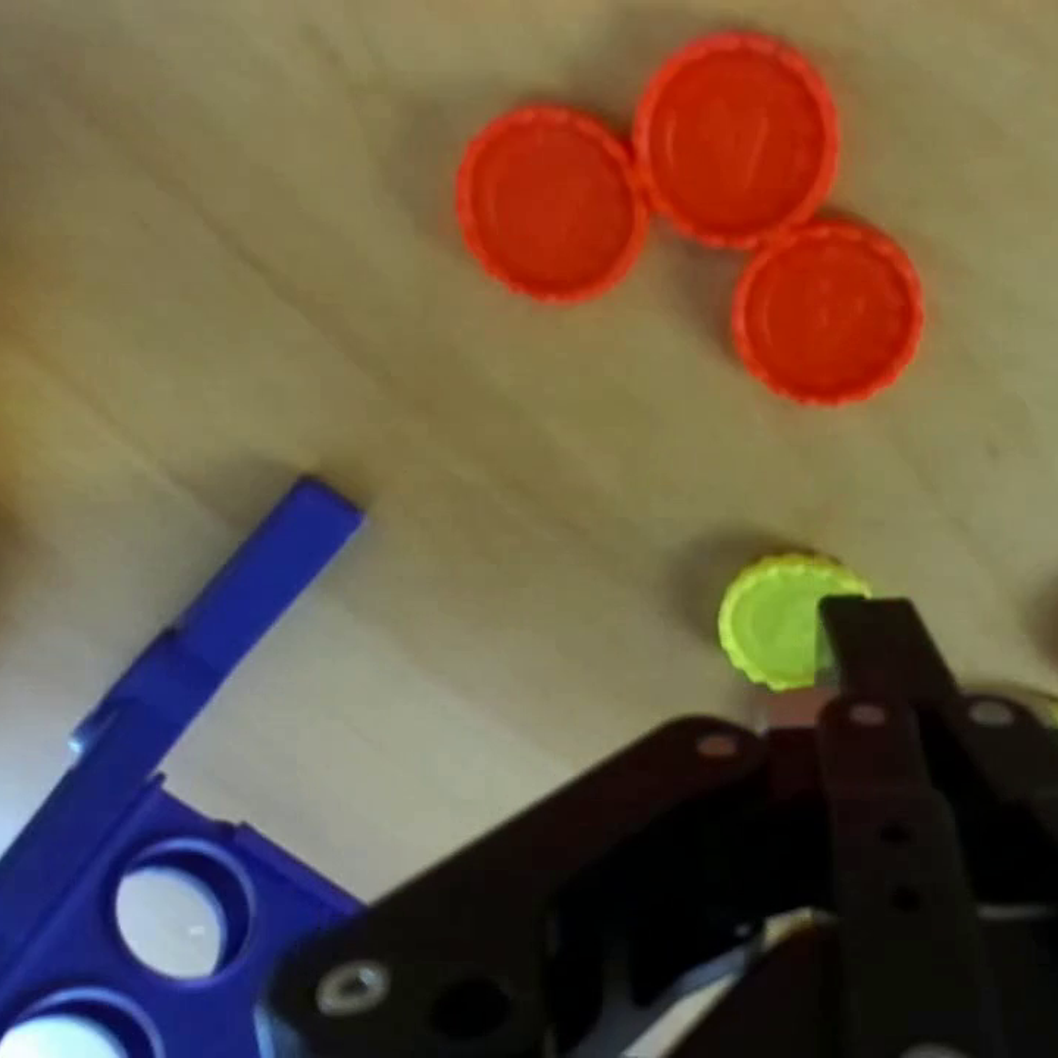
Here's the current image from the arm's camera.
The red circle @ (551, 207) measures 3.1 cm across.
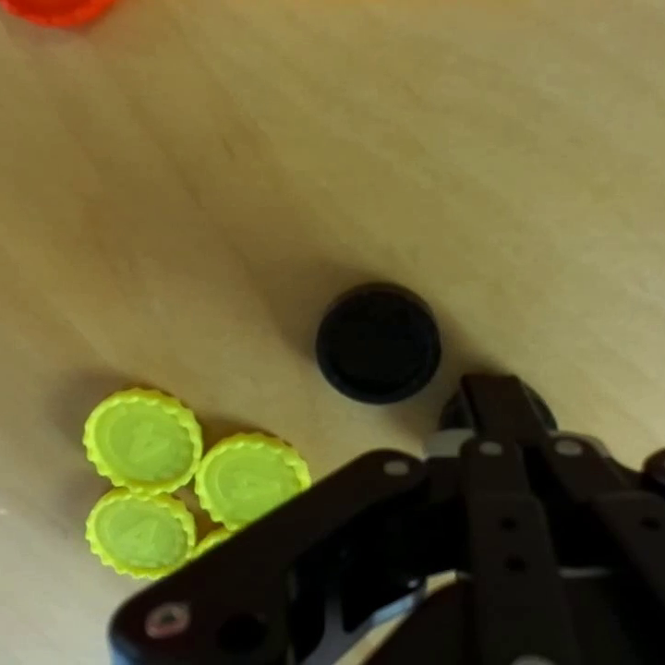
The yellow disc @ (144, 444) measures 3.2 cm across.
